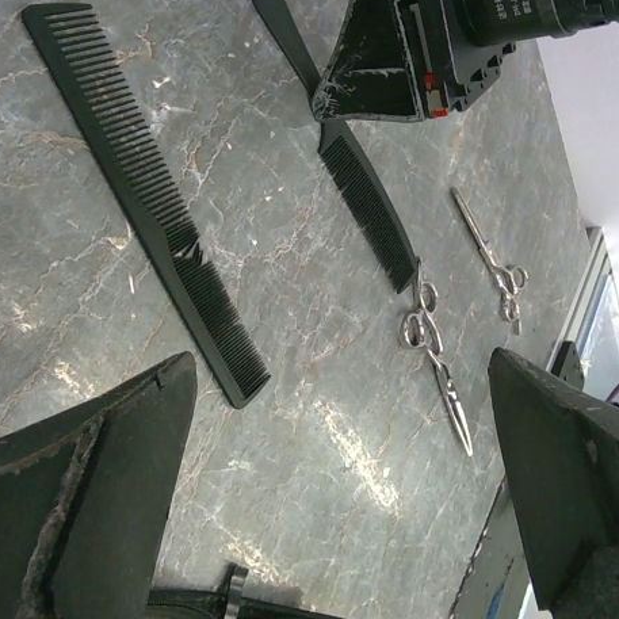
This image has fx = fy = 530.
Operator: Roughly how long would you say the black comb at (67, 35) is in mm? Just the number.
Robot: 184
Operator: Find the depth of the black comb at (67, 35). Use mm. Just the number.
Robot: 200
